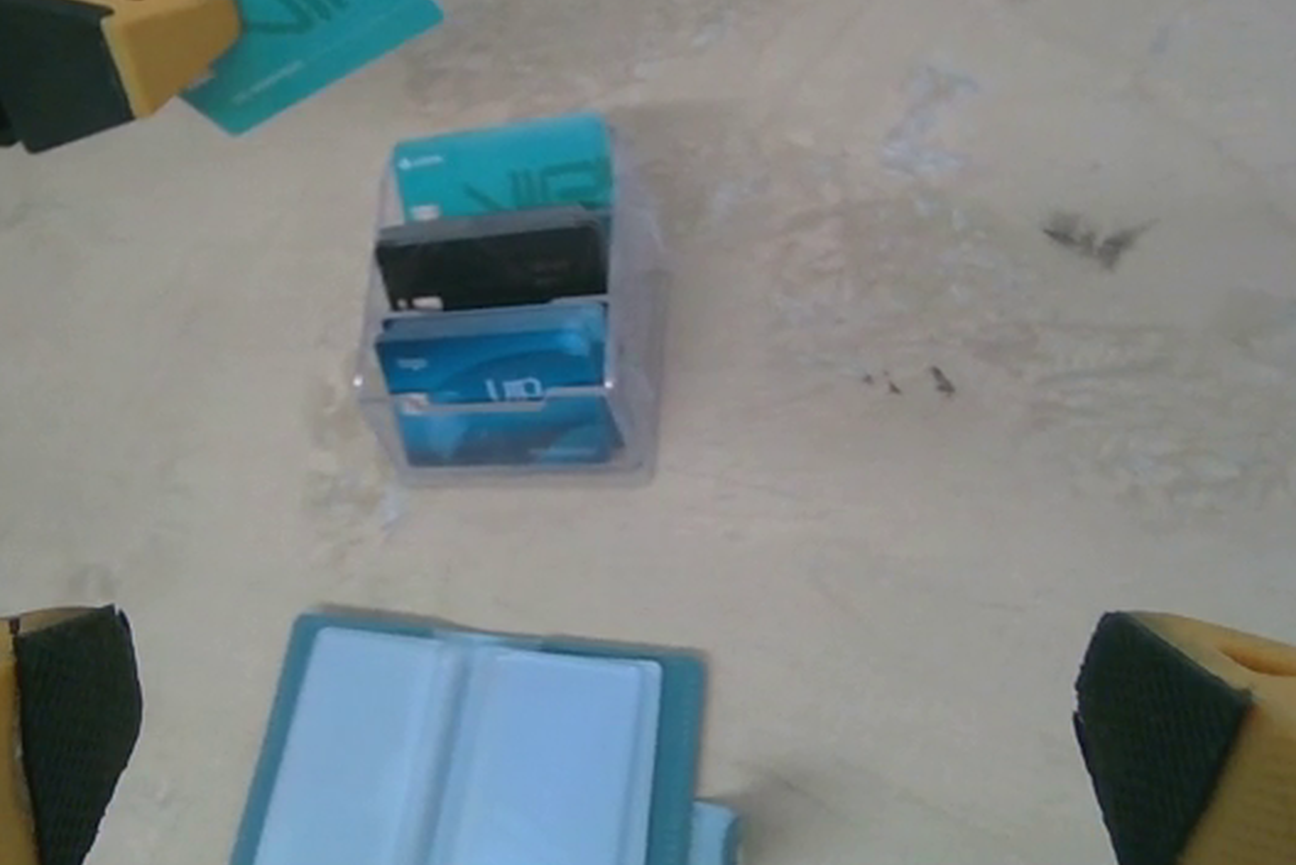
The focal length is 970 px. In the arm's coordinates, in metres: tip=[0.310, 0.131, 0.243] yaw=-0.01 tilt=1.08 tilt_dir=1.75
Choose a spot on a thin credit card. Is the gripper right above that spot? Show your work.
Thin credit card: at (554, 160)
Going straight down, the gripper lands at: (873, 838)
Gap right in the image ≈ -0.077 m
Gap up in the image ≈ 0.220 m
Image right, in the arm's axes = (cos(yaw), sin(yaw)) = (cos(-0.01), sin(-0.01)) = (1.000, -0.010)
Image up, in the arm's axes = (-sin(yaw), cos(yaw)) = (0.010, 1.000)
Move = gap right × image right + gap up × image up = -0.077 × (1.000, -0.010) + 0.220 × (0.010, 1.000) = (-0.075, 0.221) m
New position = tip + move = (0.310, 0.131) + (-0.075, 0.221) = (0.235, 0.352) m
Distance to move = √((-0.075)² + 0.221²) = 0.233 m
Lined up (within 0.02 m)? 0.233 ≥ 0.02, so no
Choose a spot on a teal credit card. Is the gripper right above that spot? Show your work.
Teal credit card: at (324, 1)
Going straight down, the gripper lands at: (873, 838)
Gap right in the image ≈ -0.104 m
Gap up in the image ≈ 0.199 m
Image right, in the arm's axes = (cos(yaw), sin(yaw)) = (cos(-0.01), sin(-0.01)) = (1.000, -0.010)
Image up, in the arm's axes = (-sin(yaw), cos(yaw)) = (0.010, 1.000)
Move = gap right × image right + gap up × image up = -0.104 × (1.000, -0.010) + 0.199 × (0.010, 1.000) = (-0.102, 0.200) m
New position = tip + move = (0.310, 0.131) + (-0.102, 0.200) = (0.208, 0.331) m
Distance to move = √((-0.102)² + 0.200²) = 0.225 m
Lined up (within 0.02 m)? 0.225 ≥ 0.02, so no
